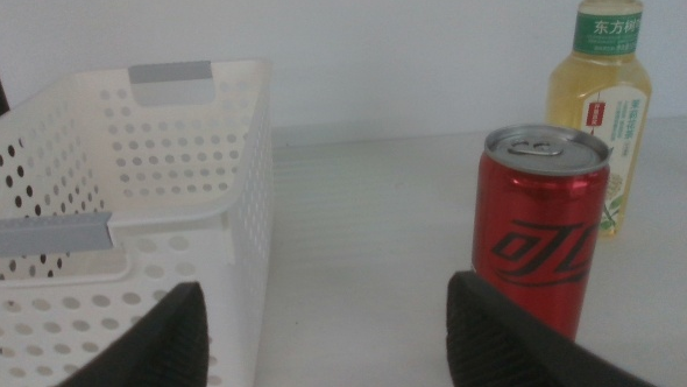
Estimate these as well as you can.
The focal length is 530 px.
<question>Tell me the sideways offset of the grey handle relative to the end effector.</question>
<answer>Maybe 124 mm to the left.</answer>
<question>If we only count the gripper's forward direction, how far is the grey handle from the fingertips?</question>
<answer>348 mm ahead.</answer>
